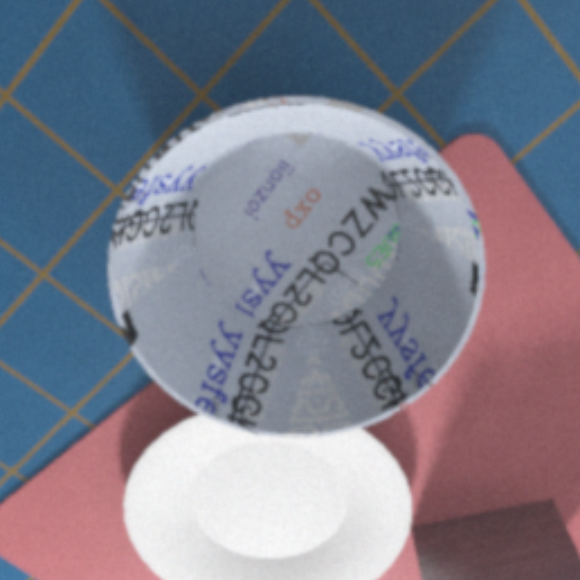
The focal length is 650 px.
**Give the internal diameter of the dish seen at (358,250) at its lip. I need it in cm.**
14 centimetres

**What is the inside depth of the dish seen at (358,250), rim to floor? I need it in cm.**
6 centimetres

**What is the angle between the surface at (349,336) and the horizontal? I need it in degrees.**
66°

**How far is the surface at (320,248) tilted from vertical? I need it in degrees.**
90°

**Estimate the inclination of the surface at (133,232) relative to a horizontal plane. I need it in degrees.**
71°

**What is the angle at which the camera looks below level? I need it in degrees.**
64°

